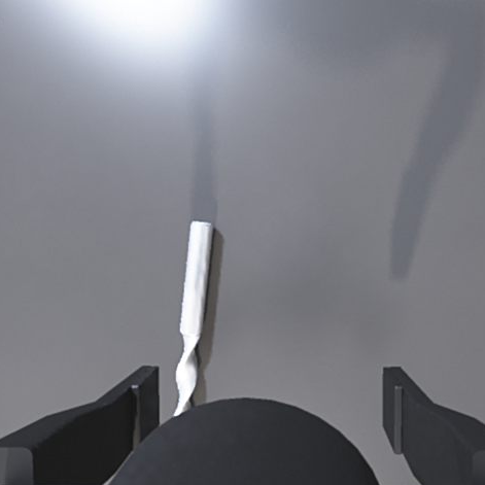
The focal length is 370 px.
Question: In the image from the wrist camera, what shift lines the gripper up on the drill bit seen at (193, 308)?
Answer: You'd go 3.6 cm left and 2.6 cm up.

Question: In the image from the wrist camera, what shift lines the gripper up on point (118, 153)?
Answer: You'd go 7.1 cm left and 9.4 cm up.

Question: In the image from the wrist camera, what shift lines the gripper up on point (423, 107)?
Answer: You'd go 6.2 cm right and 11.1 cm up.

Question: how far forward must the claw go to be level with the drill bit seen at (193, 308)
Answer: 2.7 cm.

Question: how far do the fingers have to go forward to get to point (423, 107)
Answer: 2.7 cm in the pointing direction.

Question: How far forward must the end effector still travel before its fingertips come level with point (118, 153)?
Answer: 3.7 cm from the fingertips.

